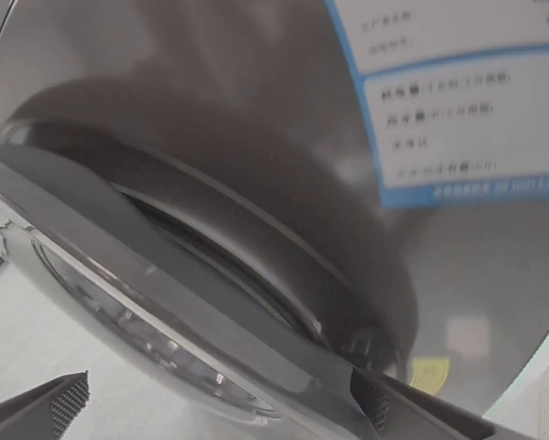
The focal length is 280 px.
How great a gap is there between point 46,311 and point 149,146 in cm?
181.0

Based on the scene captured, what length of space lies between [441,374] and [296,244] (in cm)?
11.6

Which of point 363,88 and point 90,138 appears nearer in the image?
point 363,88

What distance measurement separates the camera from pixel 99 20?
62 mm

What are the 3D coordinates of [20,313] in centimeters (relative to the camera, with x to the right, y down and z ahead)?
(-169.0, 63.4, 134.6)

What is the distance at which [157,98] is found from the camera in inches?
3.08

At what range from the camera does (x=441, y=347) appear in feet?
0.384

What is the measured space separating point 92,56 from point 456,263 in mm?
134

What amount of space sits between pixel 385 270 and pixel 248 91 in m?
0.073

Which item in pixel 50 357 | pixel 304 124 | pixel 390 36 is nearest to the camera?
pixel 390 36

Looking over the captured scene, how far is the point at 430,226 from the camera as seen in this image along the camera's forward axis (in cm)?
7.9

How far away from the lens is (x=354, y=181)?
7.9 cm

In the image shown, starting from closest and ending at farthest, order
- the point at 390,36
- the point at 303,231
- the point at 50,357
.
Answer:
the point at 390,36
the point at 303,231
the point at 50,357

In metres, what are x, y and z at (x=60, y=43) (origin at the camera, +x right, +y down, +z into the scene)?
(-0.069, -0.063, 0.069)

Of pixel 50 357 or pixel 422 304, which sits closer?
pixel 422 304

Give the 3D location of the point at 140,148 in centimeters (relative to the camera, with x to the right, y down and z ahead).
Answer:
(-4.9, -2.7, 9.6)

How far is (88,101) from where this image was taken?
86mm

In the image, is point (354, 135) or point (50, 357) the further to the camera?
point (50, 357)

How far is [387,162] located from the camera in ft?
0.234

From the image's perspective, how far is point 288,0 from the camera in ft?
0.169

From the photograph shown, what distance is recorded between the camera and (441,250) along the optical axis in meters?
0.084

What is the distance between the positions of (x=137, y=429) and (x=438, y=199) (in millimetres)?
882

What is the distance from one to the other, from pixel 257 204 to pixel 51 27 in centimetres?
9.6
